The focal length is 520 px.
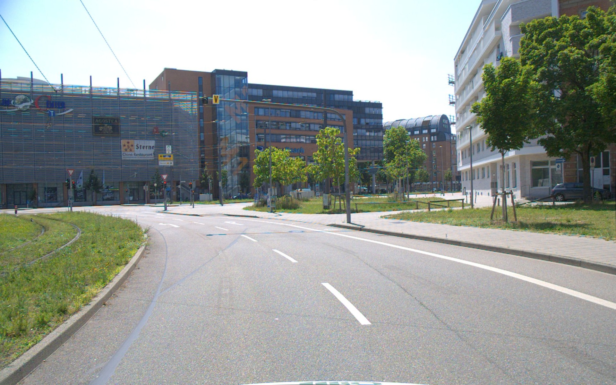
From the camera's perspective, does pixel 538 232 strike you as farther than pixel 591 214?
No

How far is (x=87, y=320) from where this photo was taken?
6.21 metres

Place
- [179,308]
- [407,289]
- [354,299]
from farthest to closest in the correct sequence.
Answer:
[407,289] > [354,299] > [179,308]

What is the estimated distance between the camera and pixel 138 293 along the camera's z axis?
8.36 meters

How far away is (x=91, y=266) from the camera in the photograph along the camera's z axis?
10.9 m

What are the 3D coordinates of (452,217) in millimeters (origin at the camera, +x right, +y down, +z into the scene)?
(6842, 1323, 25337)

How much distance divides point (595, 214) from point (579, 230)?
7472 mm

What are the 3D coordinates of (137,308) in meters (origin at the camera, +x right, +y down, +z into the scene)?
(-2.44, 1.58, 7.18)

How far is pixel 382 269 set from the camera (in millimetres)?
10813

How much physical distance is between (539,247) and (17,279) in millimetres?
11331

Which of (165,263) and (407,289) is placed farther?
(165,263)

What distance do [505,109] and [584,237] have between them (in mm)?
6861

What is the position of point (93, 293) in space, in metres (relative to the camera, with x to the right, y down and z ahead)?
(-3.21, 1.45, 7.56)

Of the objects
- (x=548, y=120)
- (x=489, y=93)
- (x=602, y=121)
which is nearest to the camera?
(x=489, y=93)

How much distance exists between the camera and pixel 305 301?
7540 millimetres

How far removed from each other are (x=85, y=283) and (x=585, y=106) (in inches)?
1029

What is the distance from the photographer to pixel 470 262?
11362mm

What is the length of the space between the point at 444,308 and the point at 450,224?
14.8 metres

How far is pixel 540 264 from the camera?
11.2 meters

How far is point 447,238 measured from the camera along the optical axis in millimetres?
16370

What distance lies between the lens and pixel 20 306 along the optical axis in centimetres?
638

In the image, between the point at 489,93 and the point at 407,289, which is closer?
the point at 407,289

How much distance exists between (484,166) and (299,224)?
41.2 metres
